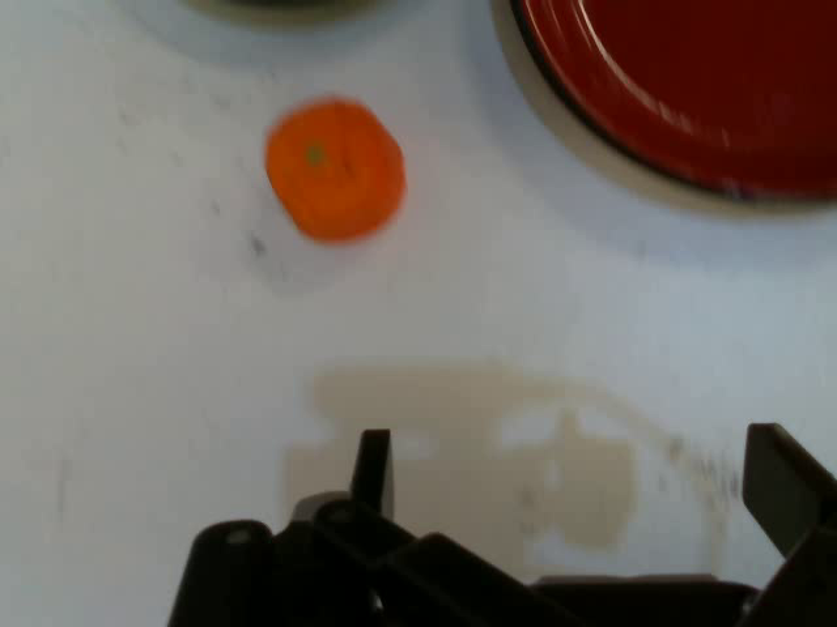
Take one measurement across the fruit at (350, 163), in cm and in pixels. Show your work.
Physical size ~ 5.7 cm
Edge pixels: (279, 199), (395, 141)
Apparent size = sqrt((395 - 279)**2 + (199 - 141)**2) = 130 px
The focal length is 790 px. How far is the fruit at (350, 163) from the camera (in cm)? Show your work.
Distance = focal length * physical size / apparent size = 790 * 5.7 / 130 = 34.6 cm
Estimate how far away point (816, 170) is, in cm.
34.5
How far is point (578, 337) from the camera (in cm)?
36.9
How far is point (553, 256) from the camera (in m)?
0.38
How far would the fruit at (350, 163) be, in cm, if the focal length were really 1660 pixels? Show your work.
Distance = focal length * physical size / apparent size = 1660 * 5.7 / 130 = 72.8 cm
